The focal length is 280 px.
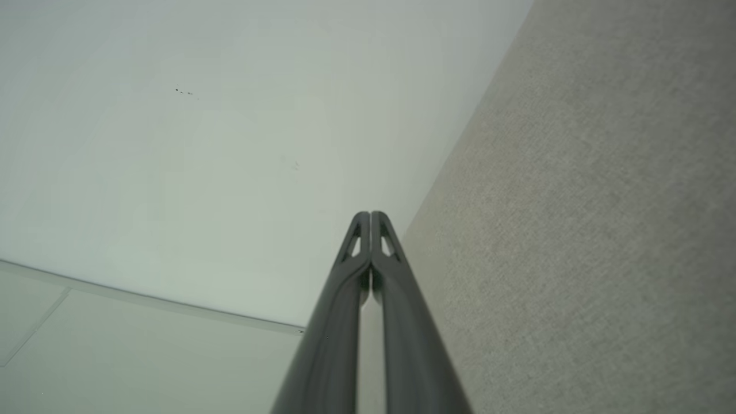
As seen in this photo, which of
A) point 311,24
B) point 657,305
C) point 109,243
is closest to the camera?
point 657,305

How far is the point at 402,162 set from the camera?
2.090ft

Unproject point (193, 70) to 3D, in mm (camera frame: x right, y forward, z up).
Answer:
(-319, 512, 245)

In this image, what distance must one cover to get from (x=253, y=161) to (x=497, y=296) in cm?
55.3

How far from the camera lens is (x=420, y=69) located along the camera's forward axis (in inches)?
20.83

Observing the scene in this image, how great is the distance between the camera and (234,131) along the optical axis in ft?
1.899

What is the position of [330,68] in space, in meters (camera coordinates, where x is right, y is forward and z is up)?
(-0.068, 0.533, 0.255)

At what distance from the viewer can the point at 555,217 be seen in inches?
7.41

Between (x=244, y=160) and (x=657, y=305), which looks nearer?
(x=657, y=305)

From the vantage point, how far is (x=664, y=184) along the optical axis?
0.132 meters

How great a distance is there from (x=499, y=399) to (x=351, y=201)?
1.760 feet

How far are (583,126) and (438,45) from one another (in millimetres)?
397

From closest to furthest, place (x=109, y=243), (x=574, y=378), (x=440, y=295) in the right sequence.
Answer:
(x=574, y=378) → (x=440, y=295) → (x=109, y=243)

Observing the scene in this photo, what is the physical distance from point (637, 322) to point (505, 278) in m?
0.091

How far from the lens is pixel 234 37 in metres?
0.502

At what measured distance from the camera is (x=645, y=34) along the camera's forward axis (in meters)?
0.159

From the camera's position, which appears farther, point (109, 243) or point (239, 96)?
point (109, 243)

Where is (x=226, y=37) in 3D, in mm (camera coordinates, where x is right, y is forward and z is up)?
(-252, 499, 299)

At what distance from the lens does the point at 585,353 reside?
0.148 meters

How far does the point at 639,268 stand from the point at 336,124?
53.6 centimetres

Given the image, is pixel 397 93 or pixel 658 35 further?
pixel 397 93

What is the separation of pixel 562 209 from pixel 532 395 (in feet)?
0.395

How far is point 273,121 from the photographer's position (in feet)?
1.912
